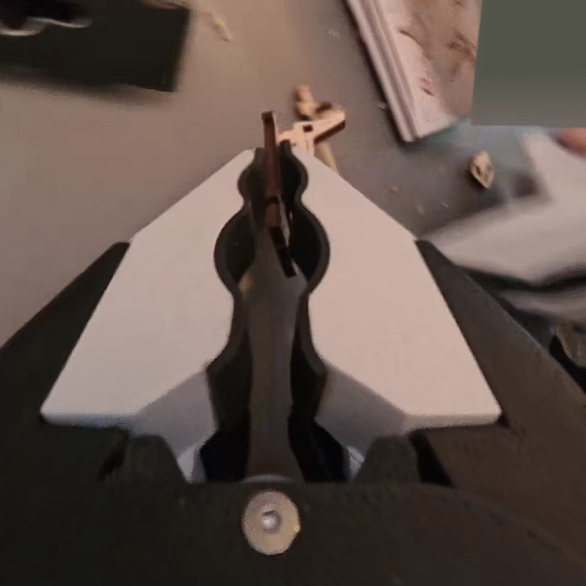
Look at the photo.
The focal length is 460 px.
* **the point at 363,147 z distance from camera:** 213 mm
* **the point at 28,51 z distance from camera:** 102 mm
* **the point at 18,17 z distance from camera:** 98 mm
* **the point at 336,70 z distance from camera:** 205 mm
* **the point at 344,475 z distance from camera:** 178 mm
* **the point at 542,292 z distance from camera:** 153 mm
